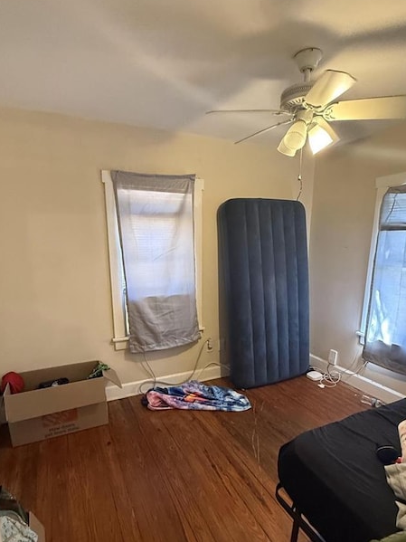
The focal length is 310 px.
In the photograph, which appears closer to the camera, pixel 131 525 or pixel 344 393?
pixel 131 525

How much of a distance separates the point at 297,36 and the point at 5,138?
2011 millimetres

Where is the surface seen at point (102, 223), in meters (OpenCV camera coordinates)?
(-0.85, -0.37, 2.68)

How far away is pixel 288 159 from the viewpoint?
349 cm

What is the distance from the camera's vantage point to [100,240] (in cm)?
268

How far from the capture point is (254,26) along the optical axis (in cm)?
164

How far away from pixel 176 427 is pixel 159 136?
246cm

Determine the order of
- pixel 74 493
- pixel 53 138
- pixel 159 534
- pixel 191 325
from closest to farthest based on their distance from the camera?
1. pixel 159 534
2. pixel 74 493
3. pixel 53 138
4. pixel 191 325

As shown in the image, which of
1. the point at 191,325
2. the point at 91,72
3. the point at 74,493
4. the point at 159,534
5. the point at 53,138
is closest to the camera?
the point at 159,534

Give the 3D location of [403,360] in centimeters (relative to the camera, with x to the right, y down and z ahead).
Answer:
(171, 78, 261)

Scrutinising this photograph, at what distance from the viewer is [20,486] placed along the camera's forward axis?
169 centimetres

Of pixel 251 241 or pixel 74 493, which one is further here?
pixel 251 241

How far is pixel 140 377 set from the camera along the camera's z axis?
2.88m

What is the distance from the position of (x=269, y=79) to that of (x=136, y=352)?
7.50 ft

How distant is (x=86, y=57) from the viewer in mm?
1854

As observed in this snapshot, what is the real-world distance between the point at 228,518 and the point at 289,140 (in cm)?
219

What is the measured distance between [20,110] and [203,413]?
107 inches

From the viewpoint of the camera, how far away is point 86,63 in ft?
6.27

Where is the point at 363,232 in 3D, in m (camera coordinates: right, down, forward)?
(1.51, -0.33, 3.05)

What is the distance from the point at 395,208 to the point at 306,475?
2.38 m

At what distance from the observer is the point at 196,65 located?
6.37ft

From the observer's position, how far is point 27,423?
2.08m

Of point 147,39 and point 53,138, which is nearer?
point 147,39
